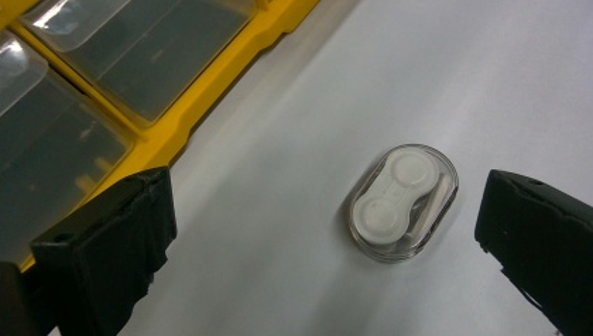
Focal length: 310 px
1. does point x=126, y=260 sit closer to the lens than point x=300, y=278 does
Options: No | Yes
Yes
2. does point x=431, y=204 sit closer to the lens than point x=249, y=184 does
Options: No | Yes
Yes
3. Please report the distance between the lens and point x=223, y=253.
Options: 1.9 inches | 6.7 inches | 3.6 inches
6.7 inches
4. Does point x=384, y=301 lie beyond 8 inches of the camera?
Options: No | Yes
No
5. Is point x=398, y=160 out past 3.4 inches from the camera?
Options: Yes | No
Yes
